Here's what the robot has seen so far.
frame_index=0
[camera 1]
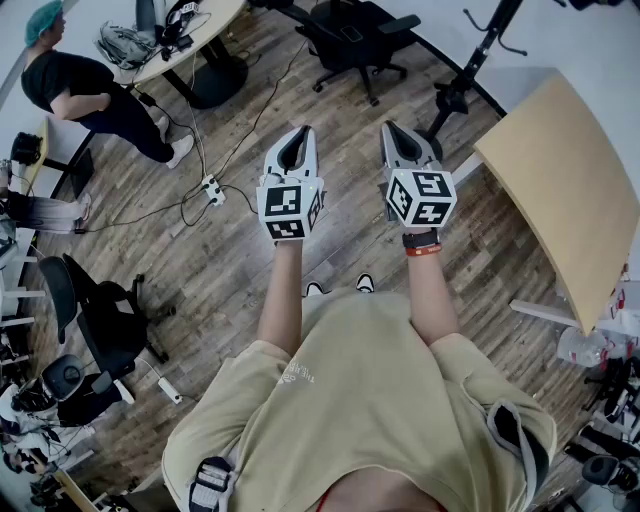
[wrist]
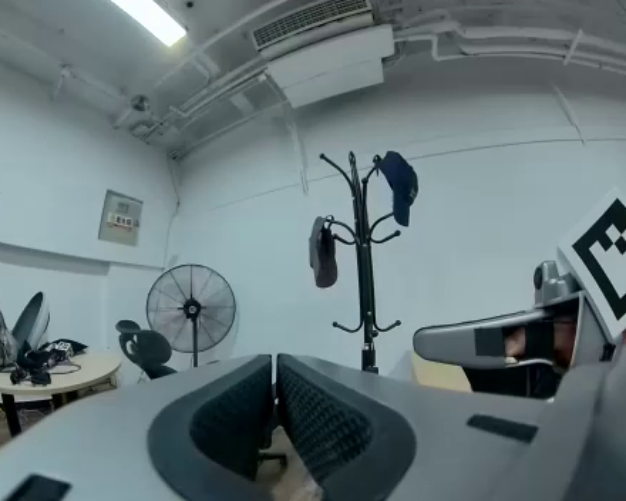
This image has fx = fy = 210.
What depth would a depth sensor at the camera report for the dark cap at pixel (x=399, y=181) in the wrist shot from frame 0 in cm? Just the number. 76
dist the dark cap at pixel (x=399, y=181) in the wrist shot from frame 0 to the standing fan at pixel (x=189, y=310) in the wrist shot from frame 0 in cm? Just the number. 197
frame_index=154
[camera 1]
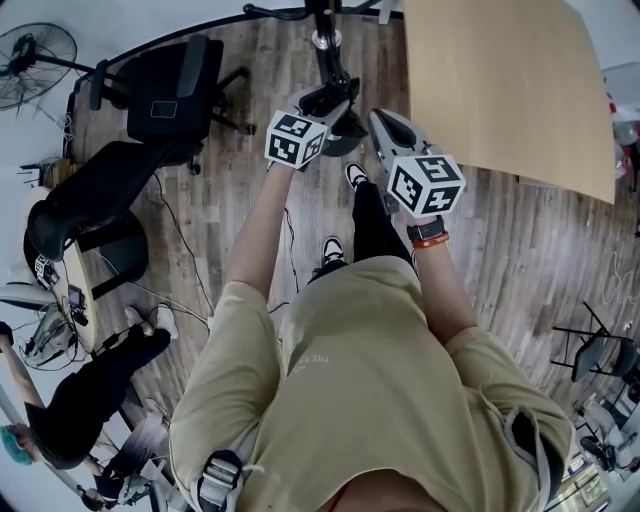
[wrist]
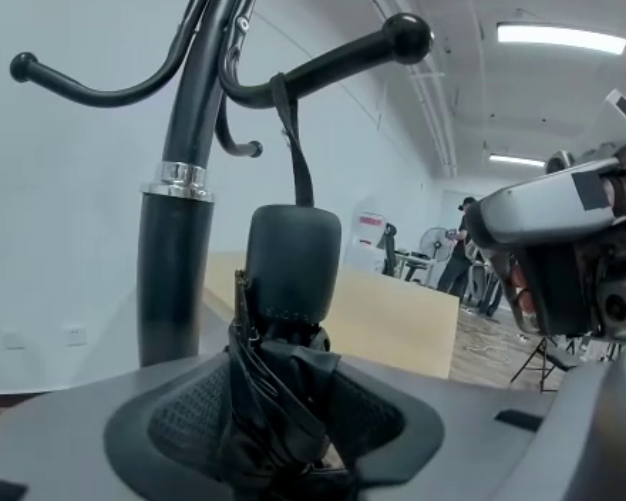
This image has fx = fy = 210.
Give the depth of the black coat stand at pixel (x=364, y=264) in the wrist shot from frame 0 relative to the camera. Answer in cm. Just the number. 83
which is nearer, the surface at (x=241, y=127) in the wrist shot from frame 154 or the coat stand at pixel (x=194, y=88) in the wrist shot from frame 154 coat stand at pixel (x=194, y=88) in the wrist shot from frame 154
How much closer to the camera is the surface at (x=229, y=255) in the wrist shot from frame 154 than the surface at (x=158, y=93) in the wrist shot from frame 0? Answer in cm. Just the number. 64
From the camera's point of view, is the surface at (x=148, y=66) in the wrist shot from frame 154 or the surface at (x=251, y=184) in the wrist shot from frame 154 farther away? surface at (x=251, y=184) in the wrist shot from frame 154
